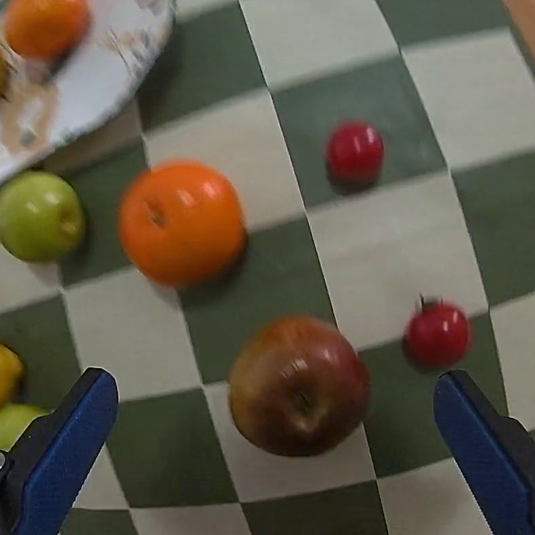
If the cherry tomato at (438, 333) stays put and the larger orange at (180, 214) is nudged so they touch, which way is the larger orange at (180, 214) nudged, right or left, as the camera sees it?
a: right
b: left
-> a
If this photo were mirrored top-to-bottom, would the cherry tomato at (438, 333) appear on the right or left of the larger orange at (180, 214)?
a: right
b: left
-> a
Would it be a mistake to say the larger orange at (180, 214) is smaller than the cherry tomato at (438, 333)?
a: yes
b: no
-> a
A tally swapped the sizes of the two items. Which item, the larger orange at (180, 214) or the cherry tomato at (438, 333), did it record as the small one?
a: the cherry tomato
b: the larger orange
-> b
